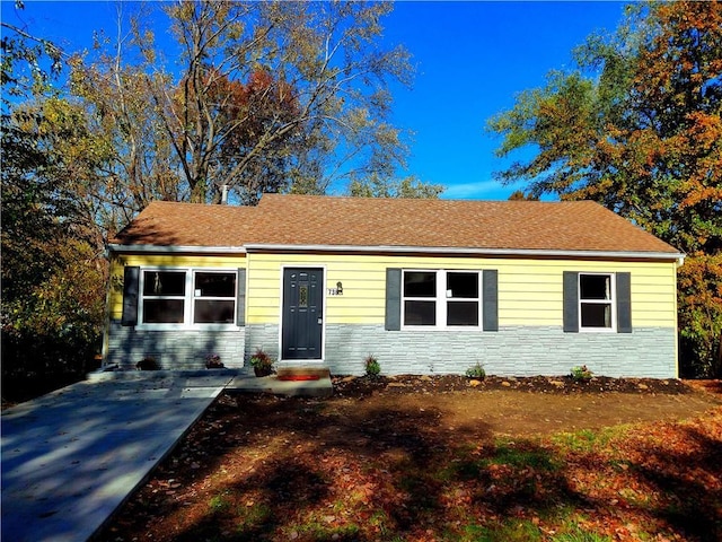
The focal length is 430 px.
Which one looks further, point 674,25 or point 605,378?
point 674,25

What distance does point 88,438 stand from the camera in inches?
202

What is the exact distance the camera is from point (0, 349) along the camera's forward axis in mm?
7559

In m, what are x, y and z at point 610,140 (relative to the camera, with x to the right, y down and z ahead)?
(10.18, -5.31, 17.55)

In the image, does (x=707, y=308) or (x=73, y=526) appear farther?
(x=707, y=308)

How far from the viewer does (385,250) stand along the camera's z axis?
30.8 feet

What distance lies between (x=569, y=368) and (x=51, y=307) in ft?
39.9

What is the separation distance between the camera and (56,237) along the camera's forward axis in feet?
30.3

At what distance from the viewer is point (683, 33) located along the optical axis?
14539 millimetres

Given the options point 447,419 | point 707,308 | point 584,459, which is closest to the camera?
point 584,459

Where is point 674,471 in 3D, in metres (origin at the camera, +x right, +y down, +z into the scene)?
(3.39, 2.17, 4.66)

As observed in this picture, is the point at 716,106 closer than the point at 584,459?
No

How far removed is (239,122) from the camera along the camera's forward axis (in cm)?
2028

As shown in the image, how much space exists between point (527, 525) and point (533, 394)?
517 centimetres

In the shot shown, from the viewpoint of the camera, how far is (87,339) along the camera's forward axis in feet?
33.9

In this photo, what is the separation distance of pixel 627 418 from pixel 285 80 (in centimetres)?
1946

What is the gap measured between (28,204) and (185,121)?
12558mm

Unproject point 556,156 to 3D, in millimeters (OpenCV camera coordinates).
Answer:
(8200, -4797, 18047)

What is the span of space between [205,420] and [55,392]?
11.2 ft

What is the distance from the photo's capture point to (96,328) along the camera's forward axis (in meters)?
12.0

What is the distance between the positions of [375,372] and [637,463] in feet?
16.8

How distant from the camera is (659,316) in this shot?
32.5 feet

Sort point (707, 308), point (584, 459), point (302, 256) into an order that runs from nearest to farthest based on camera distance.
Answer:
1. point (584, 459)
2. point (302, 256)
3. point (707, 308)
